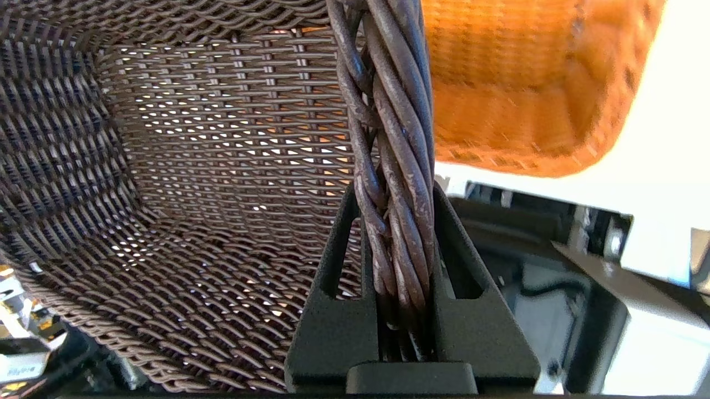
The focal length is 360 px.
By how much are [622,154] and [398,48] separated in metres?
0.264

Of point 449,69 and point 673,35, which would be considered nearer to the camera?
point 673,35

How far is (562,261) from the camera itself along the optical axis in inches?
12.84

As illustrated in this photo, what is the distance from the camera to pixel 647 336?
27.4 centimetres

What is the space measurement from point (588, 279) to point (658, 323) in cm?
5.4

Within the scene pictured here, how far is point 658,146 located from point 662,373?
17.6 cm

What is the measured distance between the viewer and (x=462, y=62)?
0.302m

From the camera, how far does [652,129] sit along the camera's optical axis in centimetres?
25.3

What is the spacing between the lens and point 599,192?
0.285 metres

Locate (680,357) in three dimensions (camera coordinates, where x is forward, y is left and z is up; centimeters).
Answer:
(26.8, -24.3, -11.7)

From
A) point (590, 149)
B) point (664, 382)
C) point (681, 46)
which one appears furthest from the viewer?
point (664, 382)

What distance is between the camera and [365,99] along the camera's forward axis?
0.093 meters

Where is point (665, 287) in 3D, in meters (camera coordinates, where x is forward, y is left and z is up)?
(0.287, -0.250, -0.069)

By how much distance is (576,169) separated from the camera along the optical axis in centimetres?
20.1

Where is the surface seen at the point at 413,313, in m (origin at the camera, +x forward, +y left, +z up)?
(0.101, -0.016, -0.031)

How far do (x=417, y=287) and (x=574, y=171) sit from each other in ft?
0.505

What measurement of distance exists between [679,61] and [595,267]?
171 millimetres

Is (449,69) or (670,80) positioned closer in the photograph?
(670,80)

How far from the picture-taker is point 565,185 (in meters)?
0.297

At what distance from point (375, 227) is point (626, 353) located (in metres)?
0.305

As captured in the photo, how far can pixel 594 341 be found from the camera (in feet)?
1.023

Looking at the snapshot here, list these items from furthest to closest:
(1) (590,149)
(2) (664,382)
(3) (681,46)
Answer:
(2) (664,382)
(3) (681,46)
(1) (590,149)

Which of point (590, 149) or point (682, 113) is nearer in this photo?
point (590, 149)
